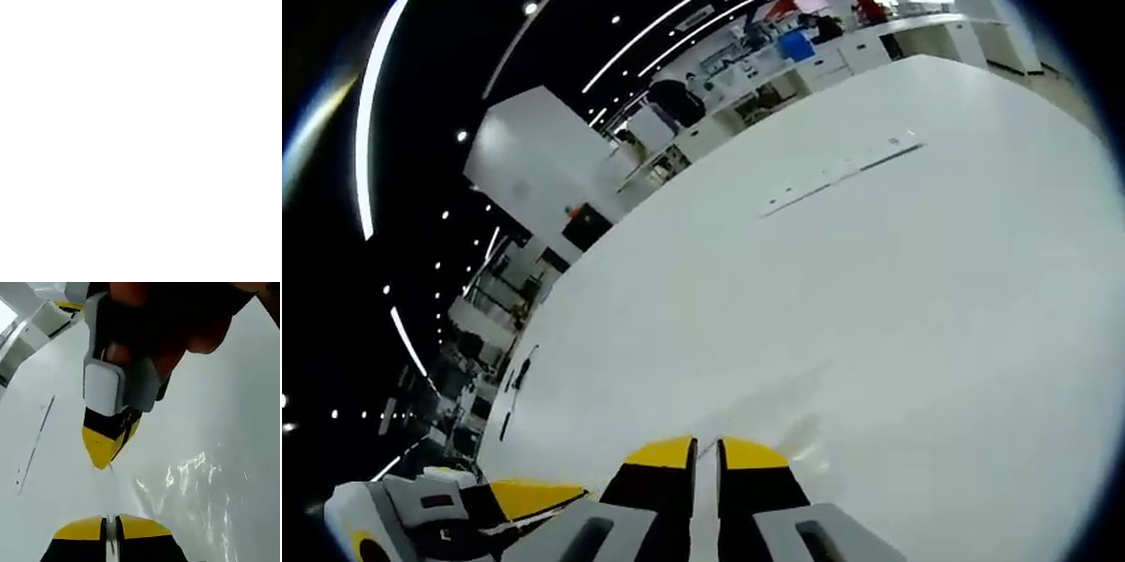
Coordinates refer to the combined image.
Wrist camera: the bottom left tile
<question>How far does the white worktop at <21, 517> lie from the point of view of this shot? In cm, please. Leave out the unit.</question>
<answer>37.6</answer>
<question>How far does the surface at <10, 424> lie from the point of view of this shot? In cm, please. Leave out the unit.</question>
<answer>68.0</answer>
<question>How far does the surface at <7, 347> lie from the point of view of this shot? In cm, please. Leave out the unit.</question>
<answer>241.8</answer>
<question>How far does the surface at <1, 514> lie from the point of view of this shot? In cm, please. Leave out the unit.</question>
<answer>42.0</answer>
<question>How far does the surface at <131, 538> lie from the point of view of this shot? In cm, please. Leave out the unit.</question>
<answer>8.3</answer>
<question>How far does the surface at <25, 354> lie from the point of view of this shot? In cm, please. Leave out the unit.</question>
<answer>265.0</answer>
